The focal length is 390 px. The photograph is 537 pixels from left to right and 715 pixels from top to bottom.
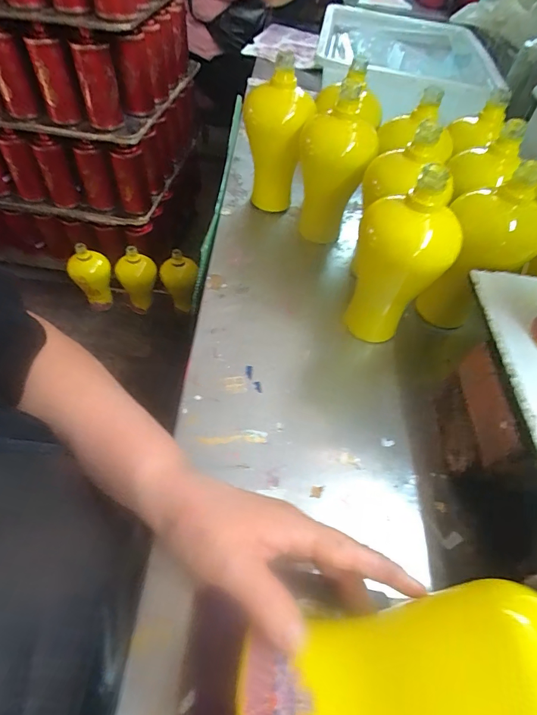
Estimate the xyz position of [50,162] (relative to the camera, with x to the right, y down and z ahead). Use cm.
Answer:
(-57.9, -51.7, 104.8)

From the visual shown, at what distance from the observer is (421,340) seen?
1.756 feet

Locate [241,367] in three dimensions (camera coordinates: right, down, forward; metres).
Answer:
(-0.033, 0.012, 0.475)

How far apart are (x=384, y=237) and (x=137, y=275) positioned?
0.87 meters

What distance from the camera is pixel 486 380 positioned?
1.213 ft

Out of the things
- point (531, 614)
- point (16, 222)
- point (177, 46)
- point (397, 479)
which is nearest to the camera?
point (531, 614)

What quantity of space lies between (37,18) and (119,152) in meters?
0.28

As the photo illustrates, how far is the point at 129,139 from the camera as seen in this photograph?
0.99 m

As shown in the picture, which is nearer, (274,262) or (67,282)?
(274,262)

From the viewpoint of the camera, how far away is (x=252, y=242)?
0.66 meters

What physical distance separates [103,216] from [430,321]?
100.1 cm

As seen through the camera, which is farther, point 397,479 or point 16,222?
point 16,222

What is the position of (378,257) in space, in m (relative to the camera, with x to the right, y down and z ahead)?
(0.122, -0.111, 0.439)

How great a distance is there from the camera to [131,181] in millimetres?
1095

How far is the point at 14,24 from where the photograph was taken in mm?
809

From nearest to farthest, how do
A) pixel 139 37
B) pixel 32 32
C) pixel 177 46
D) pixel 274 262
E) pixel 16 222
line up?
pixel 274 262 → pixel 32 32 → pixel 139 37 → pixel 177 46 → pixel 16 222

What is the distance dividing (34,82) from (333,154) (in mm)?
807

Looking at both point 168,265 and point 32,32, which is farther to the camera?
point 168,265

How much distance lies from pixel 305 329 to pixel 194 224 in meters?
1.25

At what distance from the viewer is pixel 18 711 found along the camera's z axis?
0.18m

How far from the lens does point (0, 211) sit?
120.0cm

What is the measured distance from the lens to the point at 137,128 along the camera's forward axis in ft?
3.36

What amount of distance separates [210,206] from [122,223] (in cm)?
55.3
